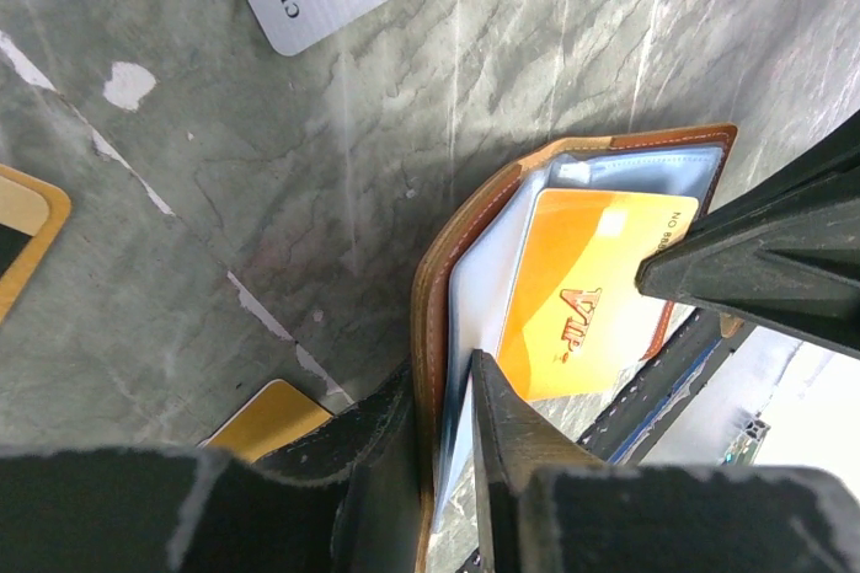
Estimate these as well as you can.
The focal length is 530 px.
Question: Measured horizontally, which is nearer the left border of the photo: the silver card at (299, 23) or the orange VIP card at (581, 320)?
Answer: the silver card

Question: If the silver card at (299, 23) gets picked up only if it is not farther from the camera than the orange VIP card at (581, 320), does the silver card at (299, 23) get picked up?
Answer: yes

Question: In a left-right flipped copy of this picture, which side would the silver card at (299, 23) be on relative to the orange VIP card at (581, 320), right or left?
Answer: right

